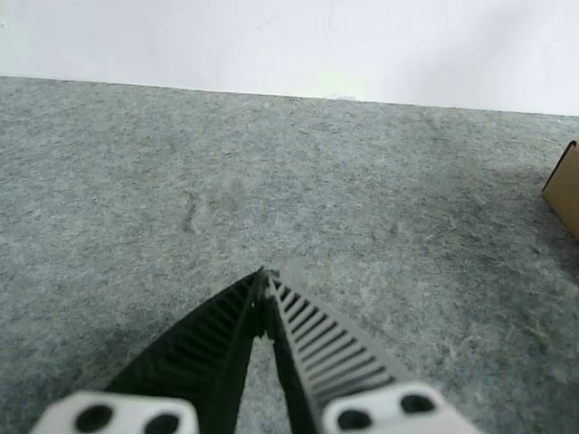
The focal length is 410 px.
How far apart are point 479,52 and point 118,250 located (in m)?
0.387

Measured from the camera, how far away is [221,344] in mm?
98

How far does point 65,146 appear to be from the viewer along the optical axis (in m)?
0.359

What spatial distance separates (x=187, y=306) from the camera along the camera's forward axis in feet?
0.791

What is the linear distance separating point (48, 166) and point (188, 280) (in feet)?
0.582

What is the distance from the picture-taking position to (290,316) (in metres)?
0.108

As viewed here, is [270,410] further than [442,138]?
No

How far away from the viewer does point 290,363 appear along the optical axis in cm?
9.3

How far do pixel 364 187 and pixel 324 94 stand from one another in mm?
165

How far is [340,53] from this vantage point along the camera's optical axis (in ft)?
1.390

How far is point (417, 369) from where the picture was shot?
0.715 feet

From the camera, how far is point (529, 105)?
1.473 feet

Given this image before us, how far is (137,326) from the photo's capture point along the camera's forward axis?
9.03 inches

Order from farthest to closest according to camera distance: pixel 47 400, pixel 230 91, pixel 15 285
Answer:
pixel 230 91 > pixel 15 285 > pixel 47 400

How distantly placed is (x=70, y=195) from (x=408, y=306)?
257 millimetres

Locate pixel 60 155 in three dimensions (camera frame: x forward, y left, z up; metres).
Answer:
(0.348, 0.195, 0.052)

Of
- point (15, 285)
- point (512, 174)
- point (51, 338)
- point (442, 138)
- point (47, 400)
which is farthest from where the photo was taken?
point (442, 138)

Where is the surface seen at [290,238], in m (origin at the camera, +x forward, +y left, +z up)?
(0.288, -0.001, -0.015)

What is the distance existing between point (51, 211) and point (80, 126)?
0.402 ft

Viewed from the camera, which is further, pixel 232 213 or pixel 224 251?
pixel 232 213

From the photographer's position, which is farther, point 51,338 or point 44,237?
point 44,237

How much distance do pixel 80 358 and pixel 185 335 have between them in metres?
0.149

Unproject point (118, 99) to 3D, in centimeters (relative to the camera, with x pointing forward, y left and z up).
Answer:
(42.9, 17.8, 12.3)
